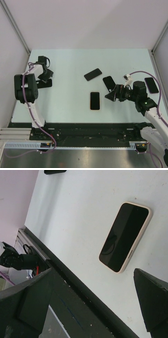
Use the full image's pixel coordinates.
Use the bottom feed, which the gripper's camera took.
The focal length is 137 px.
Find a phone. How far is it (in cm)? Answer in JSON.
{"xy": [125, 236], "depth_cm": 29.3}
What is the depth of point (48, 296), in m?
0.129
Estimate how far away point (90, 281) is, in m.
0.366
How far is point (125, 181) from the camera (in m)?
0.317
